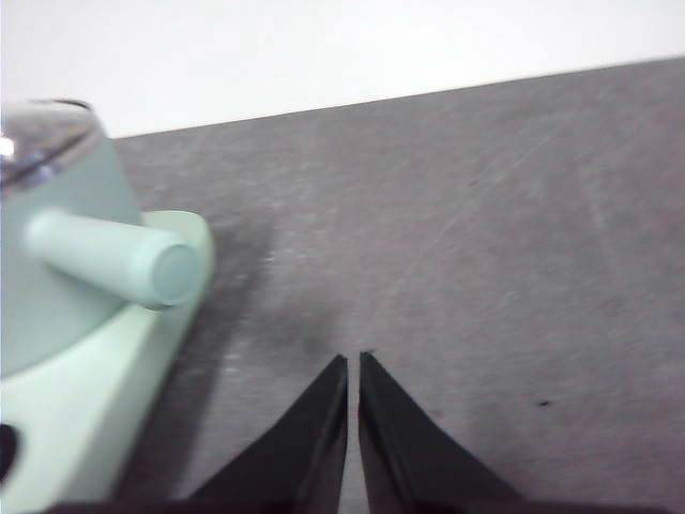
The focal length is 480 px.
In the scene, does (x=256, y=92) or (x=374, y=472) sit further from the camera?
(x=256, y=92)

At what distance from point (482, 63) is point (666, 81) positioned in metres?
0.22

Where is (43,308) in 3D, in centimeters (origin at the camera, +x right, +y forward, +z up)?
(-14.7, 23.2, -2.6)

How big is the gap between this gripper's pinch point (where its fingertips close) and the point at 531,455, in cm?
14.0

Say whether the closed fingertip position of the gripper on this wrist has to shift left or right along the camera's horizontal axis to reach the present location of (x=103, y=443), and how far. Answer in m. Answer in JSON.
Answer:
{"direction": "left", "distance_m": 0.108}

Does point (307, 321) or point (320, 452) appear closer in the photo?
point (320, 452)

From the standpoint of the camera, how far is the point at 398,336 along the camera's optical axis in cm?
29.5

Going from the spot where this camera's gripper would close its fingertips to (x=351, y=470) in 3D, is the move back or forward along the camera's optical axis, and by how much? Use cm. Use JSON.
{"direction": "forward", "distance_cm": 10.5}

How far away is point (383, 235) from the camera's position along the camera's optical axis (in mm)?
392

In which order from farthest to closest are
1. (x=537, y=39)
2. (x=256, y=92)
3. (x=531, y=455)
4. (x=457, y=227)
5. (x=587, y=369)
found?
(x=256, y=92) → (x=537, y=39) → (x=457, y=227) → (x=587, y=369) → (x=531, y=455)

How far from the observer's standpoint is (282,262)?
0.38 metres

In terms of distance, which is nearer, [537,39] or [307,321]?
[307,321]

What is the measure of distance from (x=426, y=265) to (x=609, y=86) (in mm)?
405

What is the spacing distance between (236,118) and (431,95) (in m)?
0.29

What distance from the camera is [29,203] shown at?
21.7 cm

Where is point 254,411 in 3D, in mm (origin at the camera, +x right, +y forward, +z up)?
(-53, 267, -86)

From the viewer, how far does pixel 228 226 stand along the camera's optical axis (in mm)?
449

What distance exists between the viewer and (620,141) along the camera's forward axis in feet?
1.50

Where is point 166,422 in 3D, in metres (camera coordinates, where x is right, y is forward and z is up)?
(-0.103, 0.270, -0.093)

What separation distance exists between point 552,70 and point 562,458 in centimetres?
58.7

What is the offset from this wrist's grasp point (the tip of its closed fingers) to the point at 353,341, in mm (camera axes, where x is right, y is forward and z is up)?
(1, 175, -23)

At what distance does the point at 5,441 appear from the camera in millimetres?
200

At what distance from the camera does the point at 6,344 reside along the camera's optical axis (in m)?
0.23

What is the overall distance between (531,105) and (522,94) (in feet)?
0.15

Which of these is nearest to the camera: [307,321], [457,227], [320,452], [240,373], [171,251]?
[320,452]

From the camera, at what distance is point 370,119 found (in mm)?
628

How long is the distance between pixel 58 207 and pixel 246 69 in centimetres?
51.4
